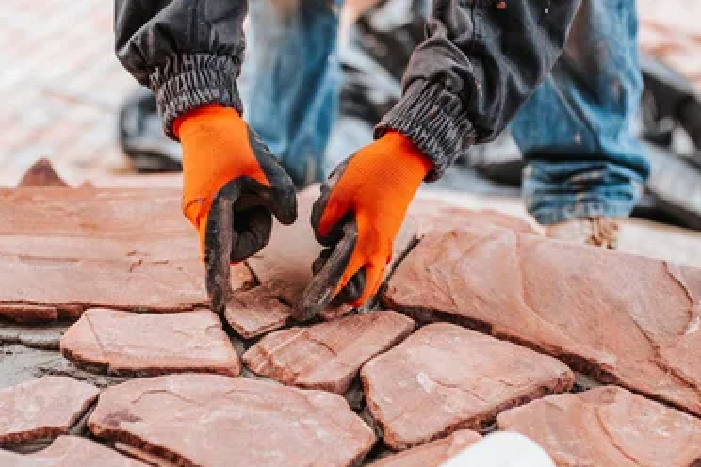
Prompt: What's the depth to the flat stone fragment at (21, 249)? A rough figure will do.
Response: 111 cm

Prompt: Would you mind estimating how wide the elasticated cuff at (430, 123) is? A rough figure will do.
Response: 7 cm

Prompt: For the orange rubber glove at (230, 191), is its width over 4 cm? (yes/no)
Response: yes

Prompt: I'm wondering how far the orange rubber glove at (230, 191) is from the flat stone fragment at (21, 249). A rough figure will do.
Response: 24 cm

